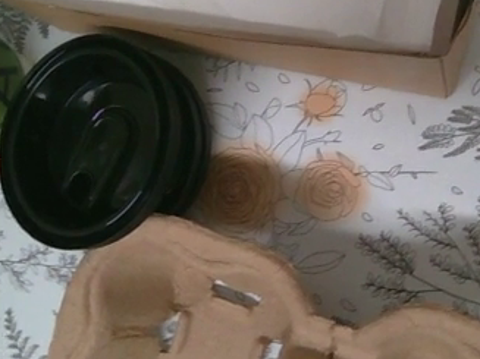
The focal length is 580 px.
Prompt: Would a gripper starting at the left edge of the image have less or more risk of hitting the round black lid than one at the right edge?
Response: More

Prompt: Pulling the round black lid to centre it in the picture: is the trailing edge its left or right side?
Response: Left

